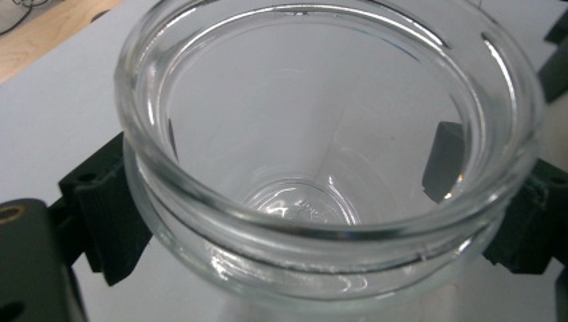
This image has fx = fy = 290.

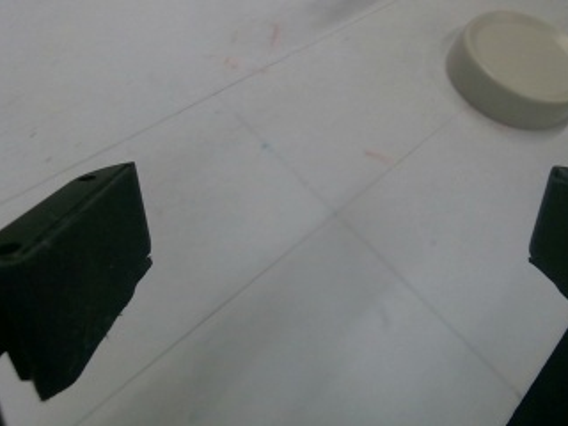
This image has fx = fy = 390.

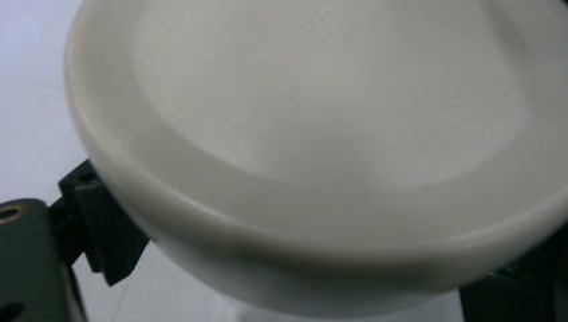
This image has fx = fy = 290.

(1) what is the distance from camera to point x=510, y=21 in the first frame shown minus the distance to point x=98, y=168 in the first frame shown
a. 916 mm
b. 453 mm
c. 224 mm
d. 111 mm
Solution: c
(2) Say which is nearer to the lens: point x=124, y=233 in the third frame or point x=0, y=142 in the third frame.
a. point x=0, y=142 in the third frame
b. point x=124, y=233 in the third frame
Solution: b
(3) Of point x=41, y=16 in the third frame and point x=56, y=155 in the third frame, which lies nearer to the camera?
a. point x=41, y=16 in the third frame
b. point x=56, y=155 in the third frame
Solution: b
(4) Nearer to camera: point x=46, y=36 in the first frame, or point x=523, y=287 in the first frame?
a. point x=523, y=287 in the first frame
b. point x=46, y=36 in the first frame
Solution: a
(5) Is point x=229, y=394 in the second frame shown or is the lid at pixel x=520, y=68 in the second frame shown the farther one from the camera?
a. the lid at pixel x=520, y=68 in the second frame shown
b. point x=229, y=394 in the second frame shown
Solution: a
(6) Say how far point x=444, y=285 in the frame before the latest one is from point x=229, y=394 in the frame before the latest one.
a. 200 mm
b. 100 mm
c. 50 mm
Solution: b
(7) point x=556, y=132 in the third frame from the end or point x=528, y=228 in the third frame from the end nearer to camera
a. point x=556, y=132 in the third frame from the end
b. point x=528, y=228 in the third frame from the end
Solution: b
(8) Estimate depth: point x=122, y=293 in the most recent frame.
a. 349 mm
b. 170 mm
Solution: b
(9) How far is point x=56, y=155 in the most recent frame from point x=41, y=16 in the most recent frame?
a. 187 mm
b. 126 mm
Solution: a
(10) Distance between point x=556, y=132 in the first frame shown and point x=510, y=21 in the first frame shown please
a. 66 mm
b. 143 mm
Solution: b
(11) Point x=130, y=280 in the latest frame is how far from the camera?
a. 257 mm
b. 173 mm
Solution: b
